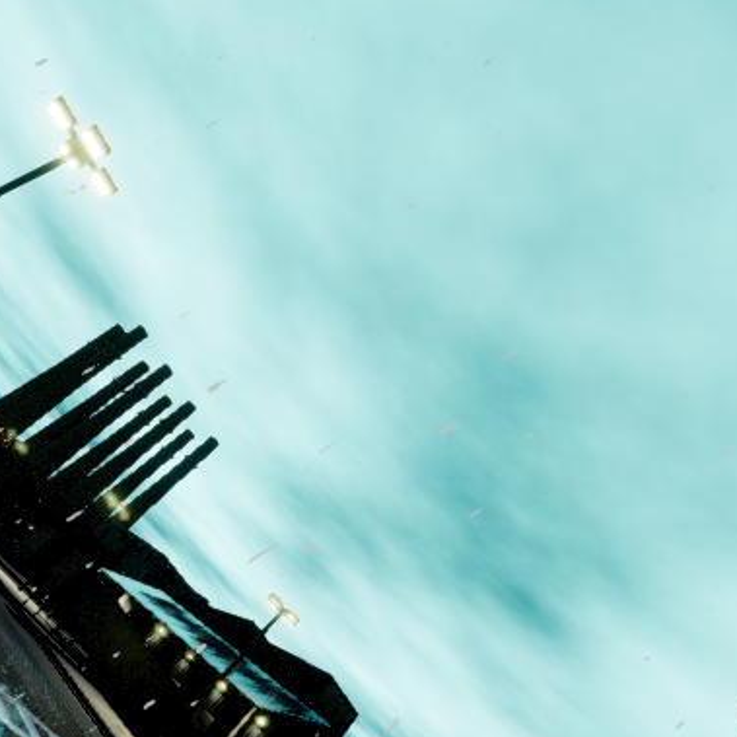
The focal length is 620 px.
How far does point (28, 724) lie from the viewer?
15126 mm

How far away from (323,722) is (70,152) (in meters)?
34.9

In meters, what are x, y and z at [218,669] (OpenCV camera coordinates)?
(-9.35, 18.53, 36.23)

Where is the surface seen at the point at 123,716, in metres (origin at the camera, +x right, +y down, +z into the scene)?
(-17.46, 24.60, 41.02)

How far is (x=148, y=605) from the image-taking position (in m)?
44.5

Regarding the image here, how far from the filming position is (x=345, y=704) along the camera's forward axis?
42013 mm

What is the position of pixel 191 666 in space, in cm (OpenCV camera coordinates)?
(-1375, 2285, 4514)

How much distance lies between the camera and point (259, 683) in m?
38.2

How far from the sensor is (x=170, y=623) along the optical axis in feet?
139

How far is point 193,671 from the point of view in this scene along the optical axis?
146ft

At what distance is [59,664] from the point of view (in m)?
29.9

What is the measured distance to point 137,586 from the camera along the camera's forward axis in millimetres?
50069

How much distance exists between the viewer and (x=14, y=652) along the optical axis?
22522mm
